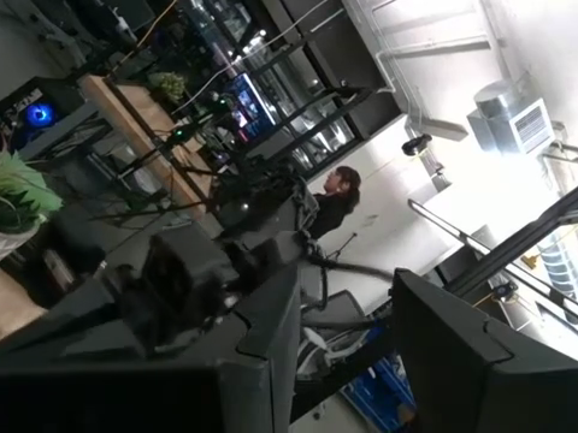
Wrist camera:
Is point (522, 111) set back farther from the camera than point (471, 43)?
No
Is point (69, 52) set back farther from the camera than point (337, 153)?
No
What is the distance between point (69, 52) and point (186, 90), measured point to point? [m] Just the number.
2.31
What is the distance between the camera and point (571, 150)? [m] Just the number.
3.05
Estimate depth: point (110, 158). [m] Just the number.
3.32
